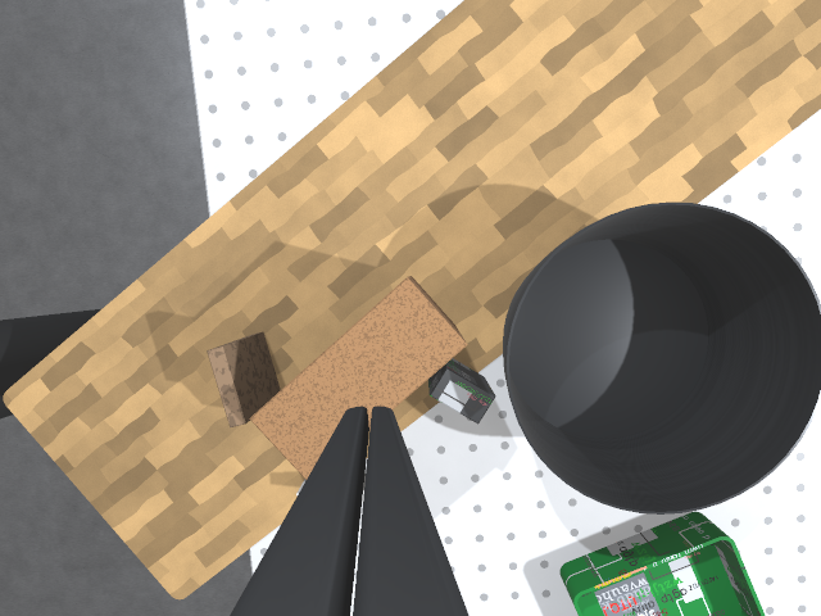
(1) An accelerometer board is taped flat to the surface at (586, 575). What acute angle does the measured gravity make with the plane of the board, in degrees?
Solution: 0
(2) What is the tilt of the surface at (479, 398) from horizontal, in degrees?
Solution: 0
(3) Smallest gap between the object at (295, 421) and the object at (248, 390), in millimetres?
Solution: 14
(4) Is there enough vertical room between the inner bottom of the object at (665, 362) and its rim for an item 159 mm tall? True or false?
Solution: False.
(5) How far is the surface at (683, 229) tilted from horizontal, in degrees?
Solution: 81
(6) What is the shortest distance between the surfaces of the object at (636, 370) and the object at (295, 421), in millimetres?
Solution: 22
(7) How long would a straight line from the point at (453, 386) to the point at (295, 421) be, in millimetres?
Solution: 94
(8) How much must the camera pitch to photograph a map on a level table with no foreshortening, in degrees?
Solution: 5
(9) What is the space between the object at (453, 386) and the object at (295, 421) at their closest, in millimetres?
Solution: 9
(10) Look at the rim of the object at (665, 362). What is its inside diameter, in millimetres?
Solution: 164
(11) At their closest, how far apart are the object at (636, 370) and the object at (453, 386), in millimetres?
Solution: 8
